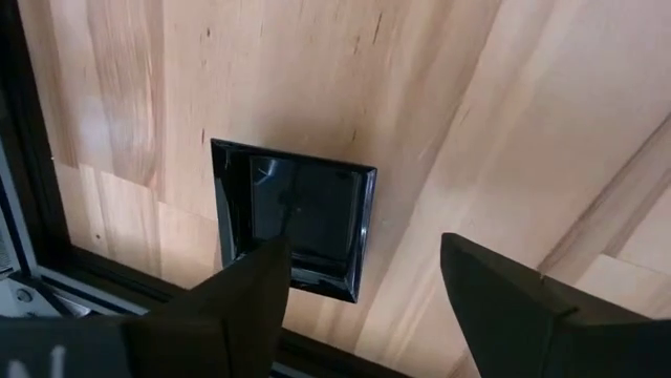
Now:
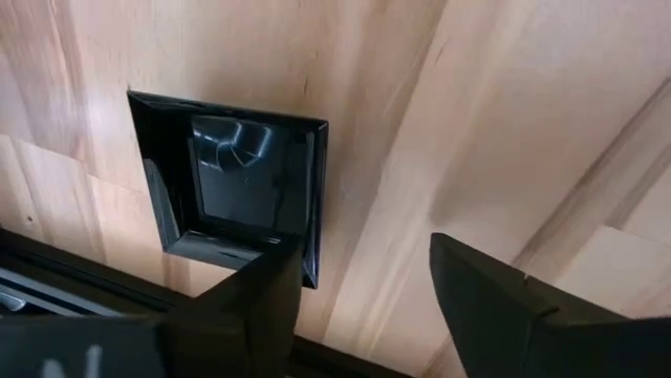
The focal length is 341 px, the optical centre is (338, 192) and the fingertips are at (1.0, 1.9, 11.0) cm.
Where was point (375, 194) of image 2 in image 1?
[408, 224]
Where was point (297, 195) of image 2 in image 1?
[341, 224]
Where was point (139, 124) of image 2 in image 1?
[218, 165]
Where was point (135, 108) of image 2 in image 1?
[217, 153]
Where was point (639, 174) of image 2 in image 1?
[630, 212]
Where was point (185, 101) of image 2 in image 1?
[255, 147]
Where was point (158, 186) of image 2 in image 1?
[227, 214]
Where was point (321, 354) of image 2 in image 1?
[352, 363]
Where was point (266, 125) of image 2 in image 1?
[320, 166]
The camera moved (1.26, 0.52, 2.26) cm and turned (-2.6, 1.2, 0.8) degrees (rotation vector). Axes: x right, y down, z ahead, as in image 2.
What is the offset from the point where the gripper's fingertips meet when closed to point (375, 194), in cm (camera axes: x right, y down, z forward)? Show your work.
Match in image 1: (408, 224)
Lens distortion: small
Corrected for the turn = (408, 224) rotated by (2.6, -1.2, -0.8) degrees = (401, 207)
Shift in x = 401 - 375 = 26 px
Pixels from centre = 401 - 338 = 63 px
Depth = (focal length · move right - pixels from centre · move ahead) / shift = (341 · 1.26 - 63 · 2.26) / 26 = (429.66 - 142.38) / 26 = 287.28 / 26 = 11.0 cm
Right of the camera = (x - centre x) · depth / focal length = (375 - 338) · 11.0 / 341 = 1.2 cm
Down from the camera = (y - centre y) · depth / focal length = (194 - 192) · 11.0 / 341 = 0.1 cm
Offset = (right, down, depth) - fingertips = (1.2, 0.1, 11.0) - (1.0, 1.9, 11.0) = (0.2, -1.8, 0.0) cm
Would closing now pinch that exact spot? maybe
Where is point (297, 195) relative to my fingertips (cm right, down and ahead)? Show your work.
Match in image 1: (341, 224)
Lens distortion: small
Corrected for the turn = (341, 224) rotated by (2.6, -1.2, -0.8) degrees = (334, 208)
Shift in x = 334 - 297 = 37 px
Pixels from centre = 334 - 338 = -4 px
Depth = (focal length · move right - pixels from centre · move ahead) / shift = (341 · 1.26 - (-4) · 2.26) / 37 = (429.66 - (-9.04)) / 37 = 438.7 / 37 = 11.9 cm
Right of the camera = (x - centre x) · depth / focal length = (297 - 338) · 11.9 / 341 = -1.4 cm
Down from the camera = (y - centre y) · depth / focal length = (195 - 192) · 11.9 / 341 = 0.1 cm
Offset = (right, down, depth) - fingertips = (-1.4, 0.1, 11.9) - (1.0, 1.9, 11.0) = (-2.4, -1.8, 0.9) cm
Would closing now pinch that exact spot? maybe
